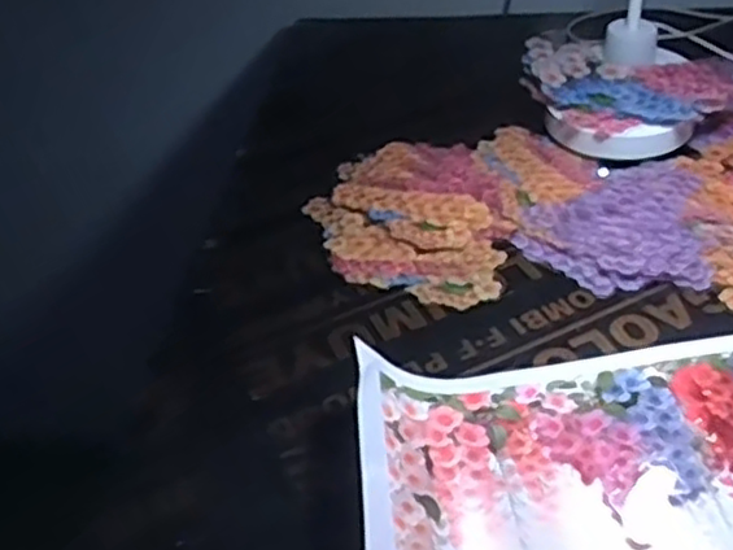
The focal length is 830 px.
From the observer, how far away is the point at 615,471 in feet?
1.329

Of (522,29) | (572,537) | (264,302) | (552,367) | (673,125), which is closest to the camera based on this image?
(572,537)

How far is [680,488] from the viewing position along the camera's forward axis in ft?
1.307

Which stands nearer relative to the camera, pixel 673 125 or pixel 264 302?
pixel 264 302

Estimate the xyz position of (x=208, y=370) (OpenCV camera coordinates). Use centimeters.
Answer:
(-9.2, 5.6, 49.6)

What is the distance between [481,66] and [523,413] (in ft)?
1.582

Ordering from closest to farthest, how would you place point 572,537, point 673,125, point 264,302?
1. point 572,537
2. point 264,302
3. point 673,125

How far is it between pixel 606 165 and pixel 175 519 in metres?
0.396

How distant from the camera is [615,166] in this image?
621 mm

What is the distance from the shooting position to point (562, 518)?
397mm

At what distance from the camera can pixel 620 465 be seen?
1.337 ft

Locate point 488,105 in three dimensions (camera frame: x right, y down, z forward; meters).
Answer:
(0.127, -0.177, 0.852)

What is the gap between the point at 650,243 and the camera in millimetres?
528

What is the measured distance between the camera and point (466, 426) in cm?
44.4

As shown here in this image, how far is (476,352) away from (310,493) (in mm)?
128

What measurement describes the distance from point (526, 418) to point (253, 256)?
222mm

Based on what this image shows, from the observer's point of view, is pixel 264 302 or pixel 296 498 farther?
pixel 264 302

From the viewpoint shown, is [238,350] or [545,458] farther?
[238,350]

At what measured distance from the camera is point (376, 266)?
0.549m

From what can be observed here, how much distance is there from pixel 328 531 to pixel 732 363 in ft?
0.756

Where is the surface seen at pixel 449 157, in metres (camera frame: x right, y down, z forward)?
(0.065, -0.092, 0.644)

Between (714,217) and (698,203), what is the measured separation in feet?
0.056

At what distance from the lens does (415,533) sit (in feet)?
1.256
